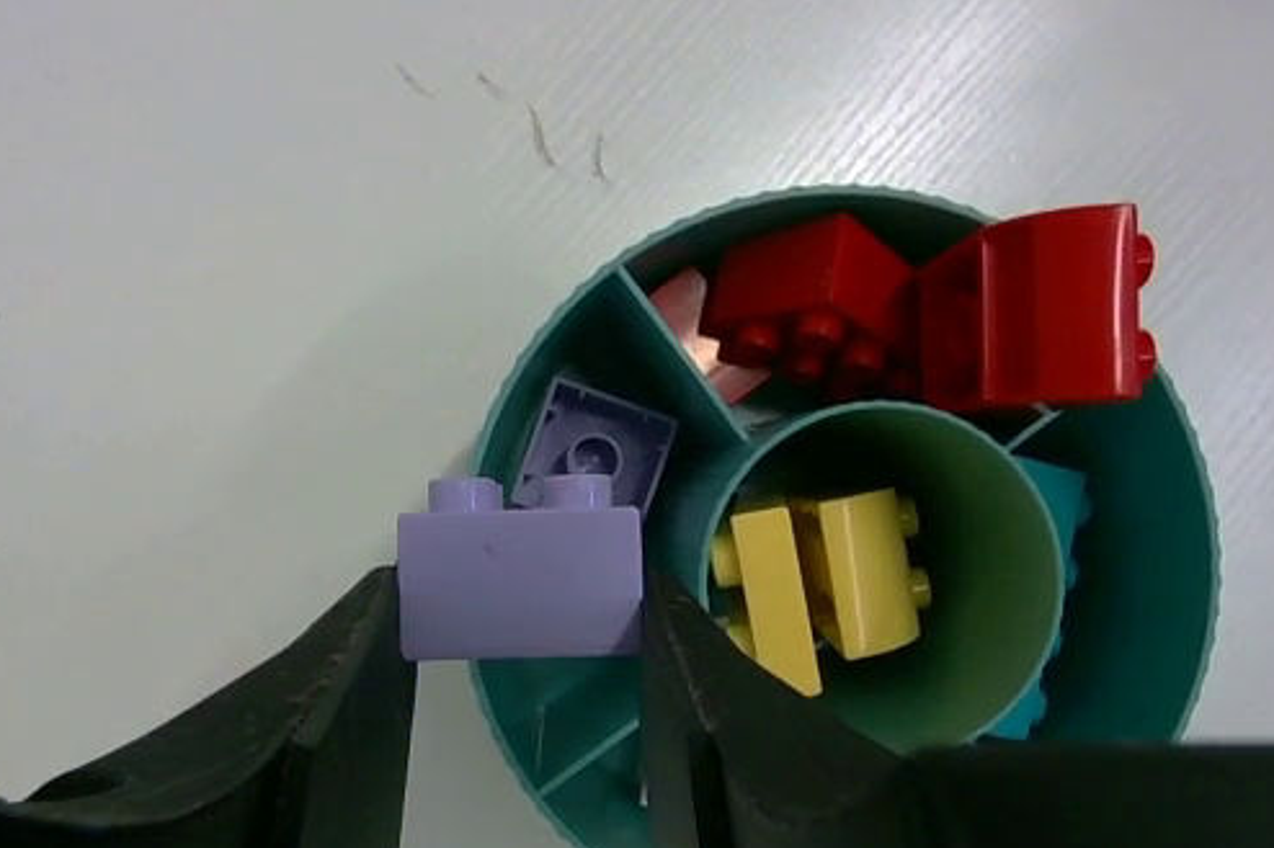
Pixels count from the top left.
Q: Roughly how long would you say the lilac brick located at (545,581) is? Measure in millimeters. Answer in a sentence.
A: In the real world, the longest dimension of the lilac brick located at (545,581) is about 31 mm.
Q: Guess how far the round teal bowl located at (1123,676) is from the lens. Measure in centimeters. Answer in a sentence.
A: In camera coordinates, the round teal bowl located at (1123,676) has a depth of 21.4 cm.
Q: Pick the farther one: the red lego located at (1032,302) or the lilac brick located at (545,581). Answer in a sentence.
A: Measured from the camera, the farther of the red lego located at (1032,302) and the lilac brick located at (545,581) is the red lego.
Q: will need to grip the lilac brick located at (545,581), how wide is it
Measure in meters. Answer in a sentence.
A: Edge to edge, the lilac brick located at (545,581) spans 0.019 m.
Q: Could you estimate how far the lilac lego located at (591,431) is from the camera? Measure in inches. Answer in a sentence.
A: The distance from the camera to the lilac lego located at (591,431) is 9.4 in.
